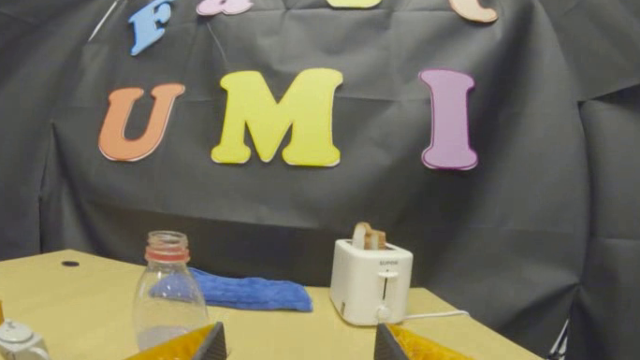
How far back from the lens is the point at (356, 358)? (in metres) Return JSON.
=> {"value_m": 0.384}
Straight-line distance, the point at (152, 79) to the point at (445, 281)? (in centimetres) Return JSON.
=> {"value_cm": 125.4}
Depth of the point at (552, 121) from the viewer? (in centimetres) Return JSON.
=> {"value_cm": 65.7}
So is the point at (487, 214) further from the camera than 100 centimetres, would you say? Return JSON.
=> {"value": false}
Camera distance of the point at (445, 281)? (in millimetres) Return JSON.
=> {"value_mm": 704}
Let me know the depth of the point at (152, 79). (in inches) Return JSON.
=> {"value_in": 38.0}
